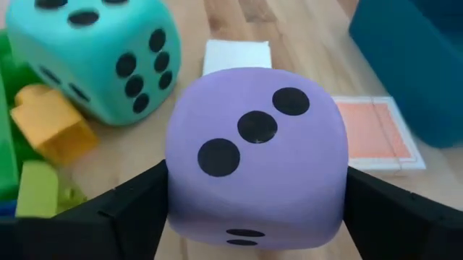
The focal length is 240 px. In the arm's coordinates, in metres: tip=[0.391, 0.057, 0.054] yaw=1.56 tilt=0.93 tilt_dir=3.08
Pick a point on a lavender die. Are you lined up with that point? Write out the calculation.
Lavender die: pixel (252, 156)
Where the gripper would land if lowered straight down: (254, 170)
Gap right in the image ≈ -0.004 m
Gap up in the image ≈ -0.005 m, after correcting for the viewing angle (in raw pixels, the point is above the landing spot)
Image right, in the arm's axes = (cos(yaw), sin(yaw)) = (cos(1.56), sin(1.56)) = (0.011, 1.000)
Image up, in the arm's axes = (-sin(yaw), cos(yaw)) = (-1.000, 0.011)
Move = gap right × image right + gap up × image up = -0.004 × (0.011, 1.000) + (-0.005) × (-1.000, 0.011) = (0.005, -0.004) m
Target = tip + move = (0.391, 0.057) + (0.005, -0.004) = (0.396, 0.053) m
Length of the move = √(0.005² + (-0.004)²) = 0.006 m
Lined up (within 0.02 m)? 0.006 < 0.02, so yes
